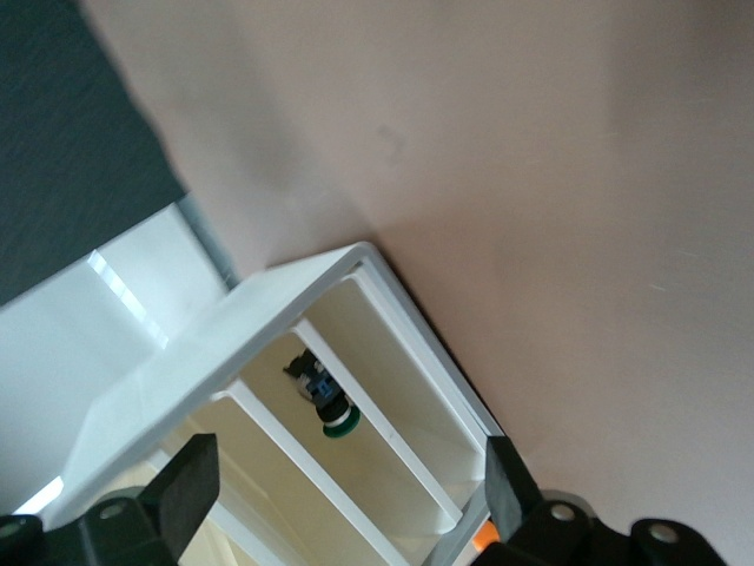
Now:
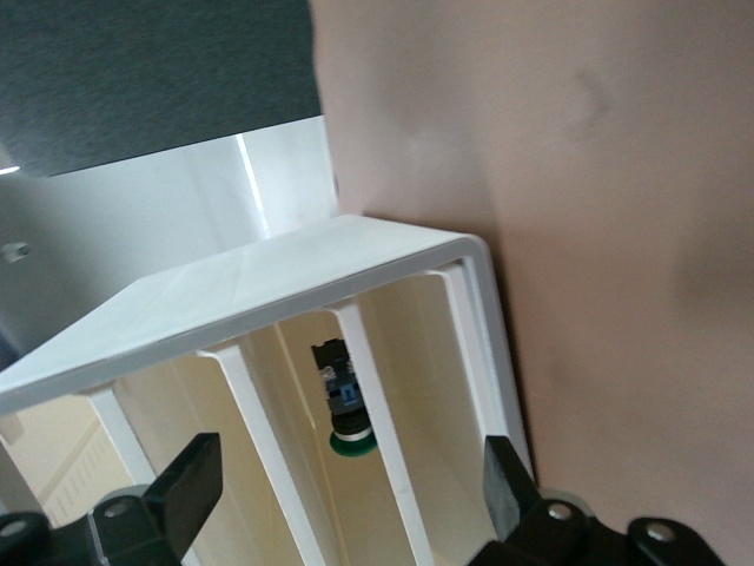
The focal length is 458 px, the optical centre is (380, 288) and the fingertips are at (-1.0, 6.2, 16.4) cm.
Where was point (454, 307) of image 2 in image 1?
[369, 294]
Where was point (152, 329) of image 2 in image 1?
[167, 397]
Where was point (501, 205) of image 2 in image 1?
[370, 216]
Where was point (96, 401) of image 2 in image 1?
[153, 461]
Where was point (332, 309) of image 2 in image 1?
[292, 327]
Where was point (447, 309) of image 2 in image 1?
[365, 299]
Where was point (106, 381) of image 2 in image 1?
[153, 444]
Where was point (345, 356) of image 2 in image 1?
[311, 361]
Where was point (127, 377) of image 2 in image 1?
[164, 440]
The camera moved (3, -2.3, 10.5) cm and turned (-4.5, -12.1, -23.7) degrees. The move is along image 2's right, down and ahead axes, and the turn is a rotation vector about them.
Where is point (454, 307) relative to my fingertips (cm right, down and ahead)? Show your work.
In image 1: (369, 294)
Lens distortion: small
With the camera's turn undone = (369, 294) rotated by (4.5, 12.1, 23.7) degrees = (470, 274)
Parallax in y = 274 - 307 = -33 px
Pixels from centre = 274 - 288 = -14 px
Depth = (focal length * move down - pixels from centre * move ahead) / parallax = (458 * (-2.3) - (-14) * 10.5) / (-33) = (-1053.4 - (-147)) / (-33) = -906.4 / (-33) = 27.5 cm
Right of the camera = (x - centre x) * depth / focal length = (454 - 380) * 27.5 / 458 = 4.4 cm
Down from the camera = (y - centre y) * depth / focal length = (307 - 288) * 27.5 / 458 = 1.1 cm
Offset = (right, down, depth) - fingertips = (4.4, 1.1, 27.5) - (-1.0, 6.2, 16.4) = (5.4, -5.1, 11.1) cm
If I closed now, would that point be between the fingertips? no
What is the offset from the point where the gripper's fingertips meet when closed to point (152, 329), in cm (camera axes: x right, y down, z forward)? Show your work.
In image 1: (167, 397)
Lens distortion: small
With the camera's turn undone = (167, 397) rotated by (4.5, 12.1, 23.7) degrees = (258, 286)
Parallax in x = 258 - 152 = 106 px
Pixels from centre = 258 - 380 = -122 px
Depth = (focal length * move right - pixels from centre * move ahead) / parallax = (458 * 3 - (-122) * 10.5) / 106 = (1374 - (-1281)) / 106 = 2655 / 106 = 25.0 cm
Right of the camera ≈ -12.6 cm
Down from the camera ≈ 2.3 cm
Offset = (right, down, depth) - fingertips = (-12.6, 2.3, 25.0) - (-1.0, 6.2, 16.4) = (-11.6, -3.9, 8.6) cm
If I closed now, would that point be between the fingertips? no
